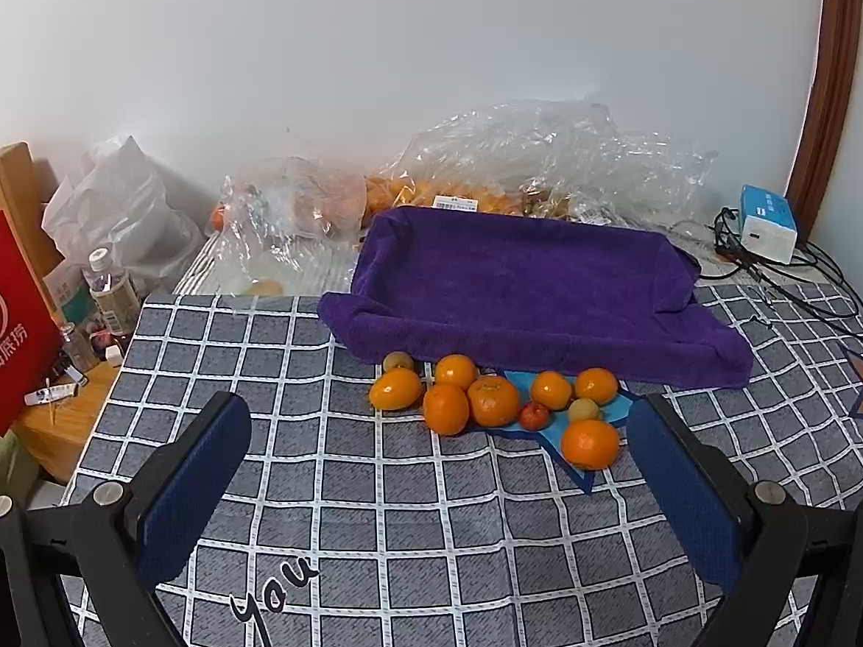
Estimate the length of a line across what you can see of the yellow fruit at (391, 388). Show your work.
Real size ≈ 3.9 cm
Endpoints: (370, 388), (421, 388)
Apparent size = 421 - 370 = 51 px
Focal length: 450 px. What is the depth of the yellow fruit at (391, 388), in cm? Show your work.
Depth = focal length · real size / apparent size = 450 · 3.9 / 51 = 34.4 cm
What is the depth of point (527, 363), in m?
0.374
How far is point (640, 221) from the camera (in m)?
0.569
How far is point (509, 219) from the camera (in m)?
0.532
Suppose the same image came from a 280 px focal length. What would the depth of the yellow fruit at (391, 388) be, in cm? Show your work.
Depth = focal length · real size / apparent size = 280 · 3.9 / 51 = 21.4 cm
